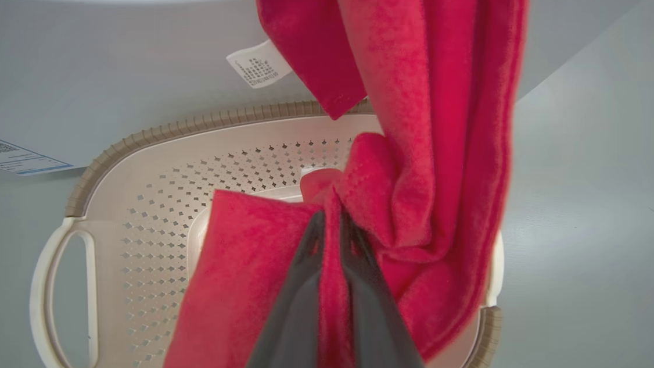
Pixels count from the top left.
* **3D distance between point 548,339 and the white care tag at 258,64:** 410 millimeters.
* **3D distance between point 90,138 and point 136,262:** 112 millimeters.
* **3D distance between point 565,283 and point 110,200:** 471 millimeters.
